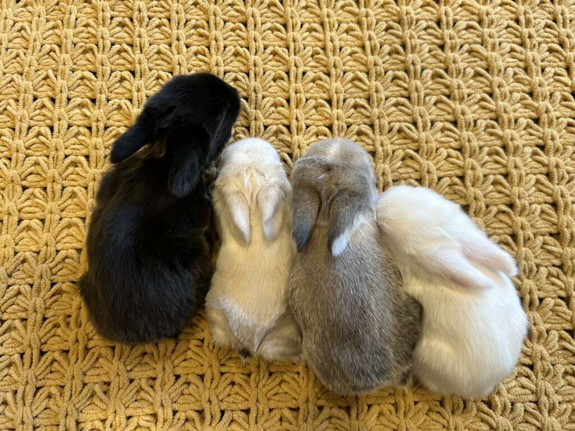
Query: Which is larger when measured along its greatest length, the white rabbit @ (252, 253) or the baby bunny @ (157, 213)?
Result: The baby bunny
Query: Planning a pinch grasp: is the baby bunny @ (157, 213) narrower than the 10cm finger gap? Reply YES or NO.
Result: YES
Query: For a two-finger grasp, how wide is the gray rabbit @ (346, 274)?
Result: 6.1cm
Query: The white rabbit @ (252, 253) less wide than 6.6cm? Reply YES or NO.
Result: YES
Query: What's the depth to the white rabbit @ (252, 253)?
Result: 38.9cm
